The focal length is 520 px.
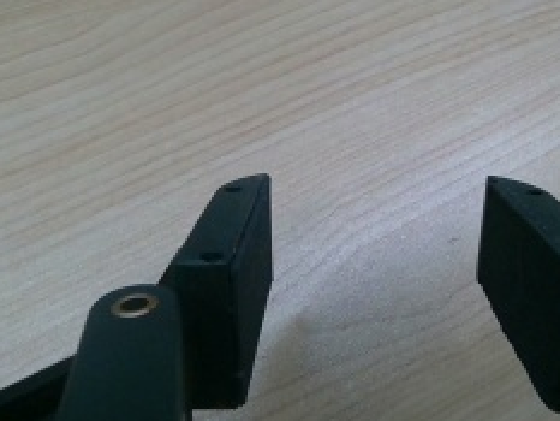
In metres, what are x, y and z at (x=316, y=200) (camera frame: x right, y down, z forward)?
(0.010, -0.003, 0.139)

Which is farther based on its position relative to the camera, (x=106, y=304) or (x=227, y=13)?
(x=227, y=13)

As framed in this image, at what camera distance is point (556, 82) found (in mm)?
154

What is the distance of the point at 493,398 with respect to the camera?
4.29 inches

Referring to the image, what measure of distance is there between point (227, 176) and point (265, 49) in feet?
0.170

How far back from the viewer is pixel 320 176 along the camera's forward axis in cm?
14.3

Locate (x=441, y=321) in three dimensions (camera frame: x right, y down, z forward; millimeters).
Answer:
(37, 26, 119)

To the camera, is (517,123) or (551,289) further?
(517,123)

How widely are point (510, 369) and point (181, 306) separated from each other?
7.8 centimetres

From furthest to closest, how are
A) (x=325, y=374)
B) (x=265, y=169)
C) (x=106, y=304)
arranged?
1. (x=265, y=169)
2. (x=325, y=374)
3. (x=106, y=304)

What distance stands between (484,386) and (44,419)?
3.37 inches

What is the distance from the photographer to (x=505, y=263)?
8.7cm

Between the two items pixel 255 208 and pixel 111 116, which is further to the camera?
pixel 111 116

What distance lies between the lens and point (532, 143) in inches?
5.61

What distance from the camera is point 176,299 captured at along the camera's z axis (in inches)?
2.84

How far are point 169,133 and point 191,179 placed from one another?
1.9 cm

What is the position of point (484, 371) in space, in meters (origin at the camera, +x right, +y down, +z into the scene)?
(0.045, 0.035, 0.112)

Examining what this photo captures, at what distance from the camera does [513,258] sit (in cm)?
8.4

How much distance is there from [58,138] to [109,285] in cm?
5.3

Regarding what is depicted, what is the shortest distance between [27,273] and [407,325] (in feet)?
0.307

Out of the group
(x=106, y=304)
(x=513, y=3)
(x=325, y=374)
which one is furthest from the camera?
(x=513, y=3)

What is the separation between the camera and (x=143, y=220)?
141 millimetres

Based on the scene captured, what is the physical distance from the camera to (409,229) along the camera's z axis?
13.2 cm
